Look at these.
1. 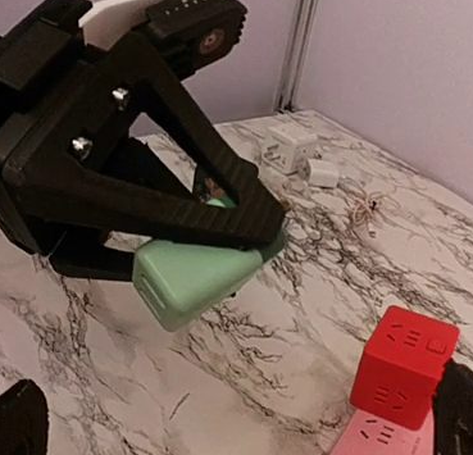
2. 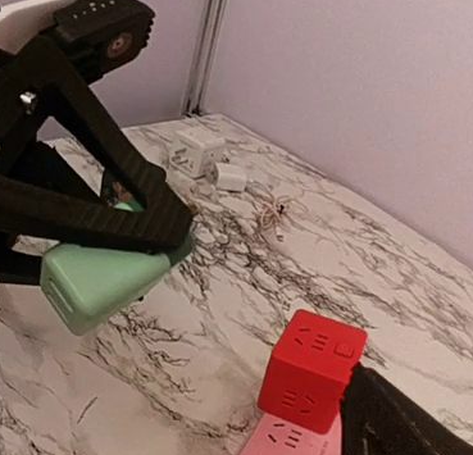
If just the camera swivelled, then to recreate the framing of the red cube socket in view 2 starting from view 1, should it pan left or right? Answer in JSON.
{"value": "right"}
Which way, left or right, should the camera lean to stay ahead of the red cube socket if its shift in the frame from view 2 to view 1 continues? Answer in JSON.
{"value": "right"}
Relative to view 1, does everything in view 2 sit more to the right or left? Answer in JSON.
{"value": "left"}
